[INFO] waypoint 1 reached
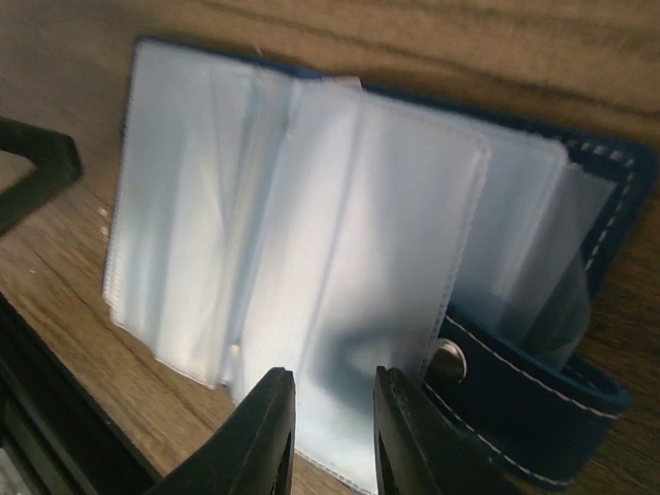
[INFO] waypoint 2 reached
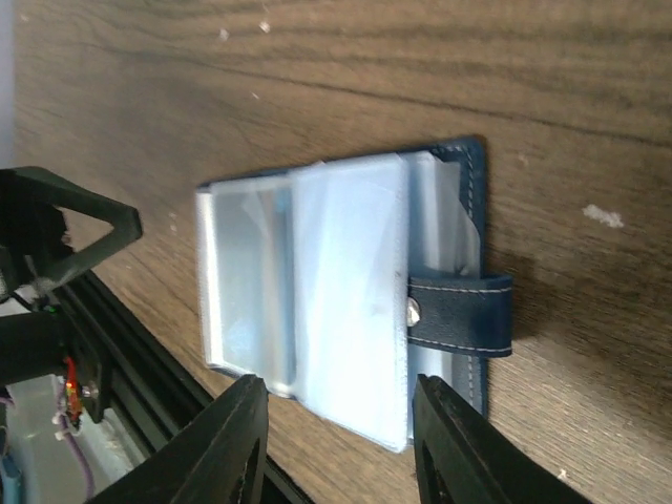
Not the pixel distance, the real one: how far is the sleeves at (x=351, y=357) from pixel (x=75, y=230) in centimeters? 35.5
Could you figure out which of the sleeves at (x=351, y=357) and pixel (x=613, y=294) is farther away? sleeves at (x=351, y=357)
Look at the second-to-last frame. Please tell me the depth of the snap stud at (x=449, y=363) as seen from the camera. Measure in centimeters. 8.1
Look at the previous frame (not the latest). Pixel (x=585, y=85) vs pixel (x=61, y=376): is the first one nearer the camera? Yes.
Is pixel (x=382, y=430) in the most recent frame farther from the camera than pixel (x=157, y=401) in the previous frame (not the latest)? No.
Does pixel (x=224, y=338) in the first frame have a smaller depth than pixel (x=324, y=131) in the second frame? Yes.
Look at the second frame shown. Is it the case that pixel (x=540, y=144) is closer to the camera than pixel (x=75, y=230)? Yes.
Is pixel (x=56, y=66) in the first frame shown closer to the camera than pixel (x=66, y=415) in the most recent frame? Yes.
